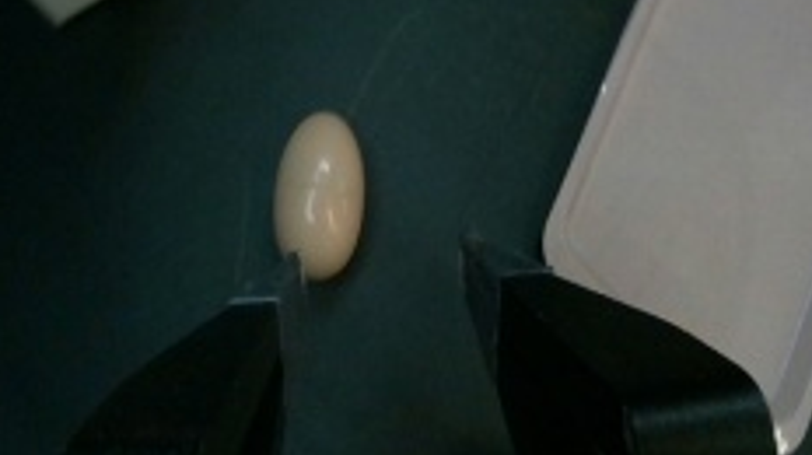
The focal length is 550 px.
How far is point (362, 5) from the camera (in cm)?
28.7
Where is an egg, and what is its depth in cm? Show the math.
Pixel: (323, 190)
Opposite edges: (274, 197), (365, 197)
Apparent size = 365 - 274 = 91 px
Physical size ~ 4.2 cm
Depth = focal length * physical size / apparent size = 550 * 4.2 / 91 = 25.4 cm
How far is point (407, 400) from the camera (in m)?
0.260
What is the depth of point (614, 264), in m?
0.268
